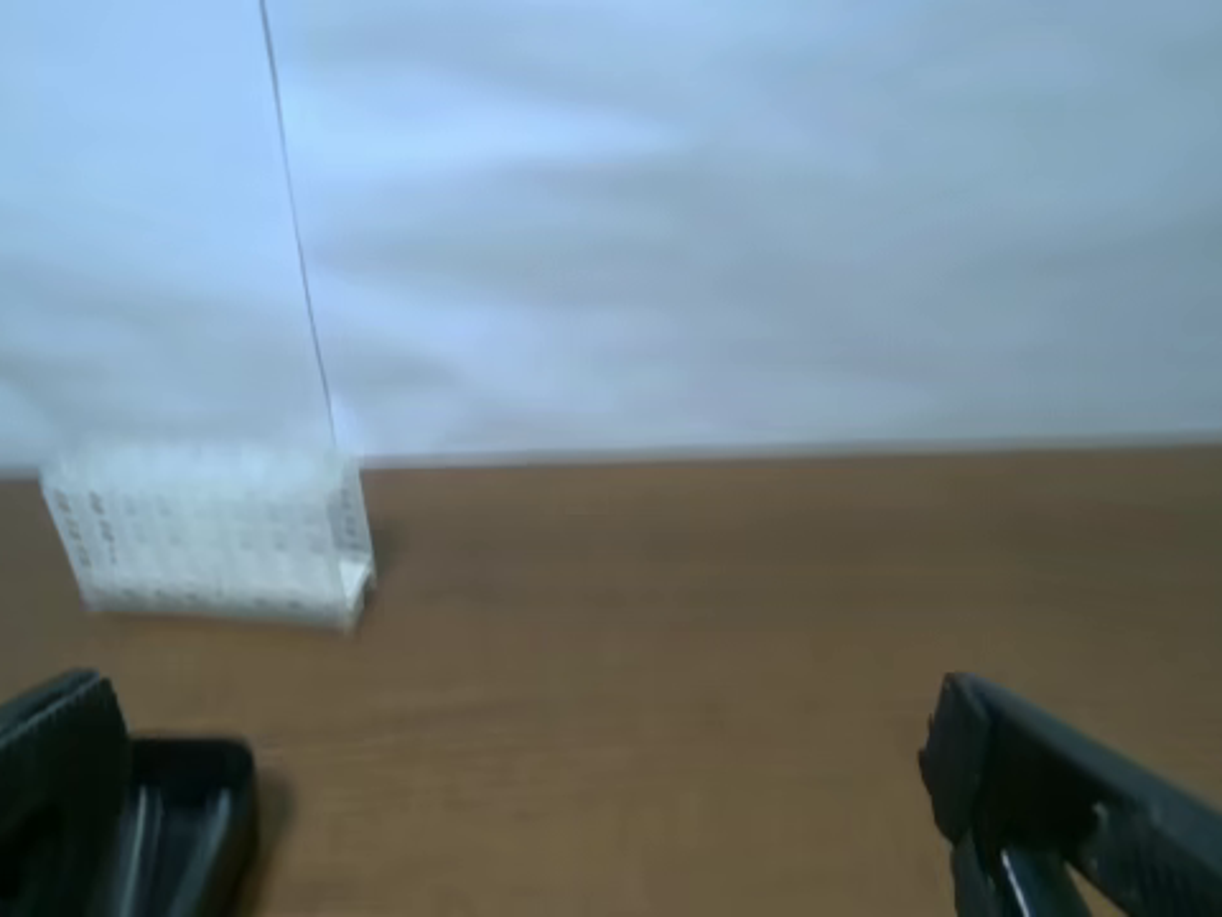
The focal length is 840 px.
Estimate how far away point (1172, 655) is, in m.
0.432
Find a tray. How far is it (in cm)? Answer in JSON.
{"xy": [199, 803], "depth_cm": 36.7}
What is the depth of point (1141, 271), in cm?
57.1
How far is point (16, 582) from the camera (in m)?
0.552
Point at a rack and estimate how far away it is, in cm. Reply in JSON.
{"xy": [210, 538], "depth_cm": 48.2}
